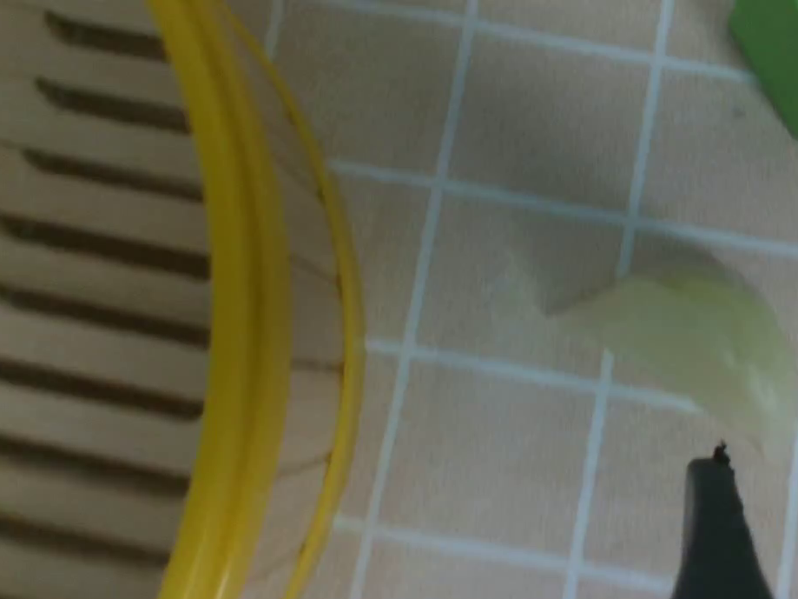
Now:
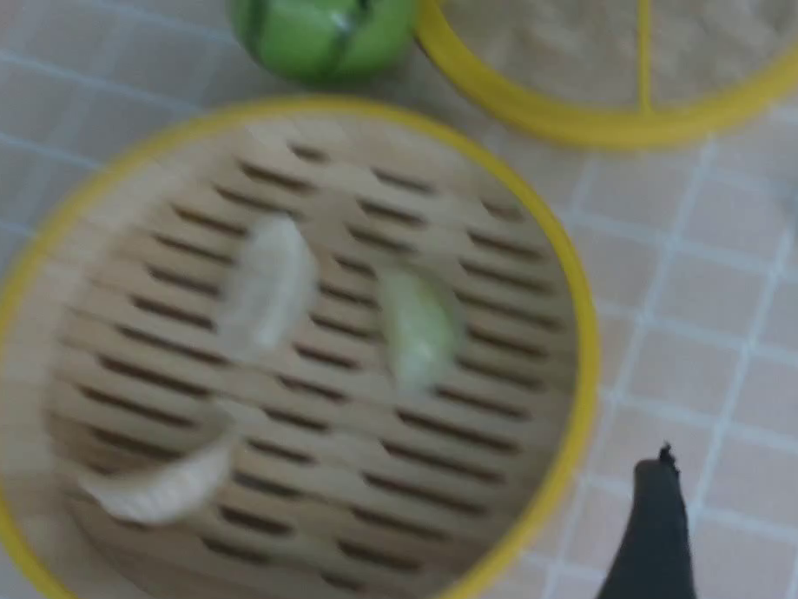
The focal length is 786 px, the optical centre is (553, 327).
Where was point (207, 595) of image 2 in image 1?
out of view
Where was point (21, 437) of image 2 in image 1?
out of view
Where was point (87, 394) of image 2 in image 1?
out of view
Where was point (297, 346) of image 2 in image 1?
out of view
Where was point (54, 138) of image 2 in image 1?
out of view
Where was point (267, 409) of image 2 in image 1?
out of view
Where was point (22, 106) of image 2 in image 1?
out of view
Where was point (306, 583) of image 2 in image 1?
out of view
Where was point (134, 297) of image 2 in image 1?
out of view
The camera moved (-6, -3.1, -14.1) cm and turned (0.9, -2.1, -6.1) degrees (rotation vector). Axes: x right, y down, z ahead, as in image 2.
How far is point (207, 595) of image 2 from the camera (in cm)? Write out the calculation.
In image 1: out of view, so can't triangulate
Depth: about 28.9 cm
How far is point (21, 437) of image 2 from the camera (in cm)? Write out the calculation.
In image 1: out of view, so can't triangulate
Depth: about 29.0 cm
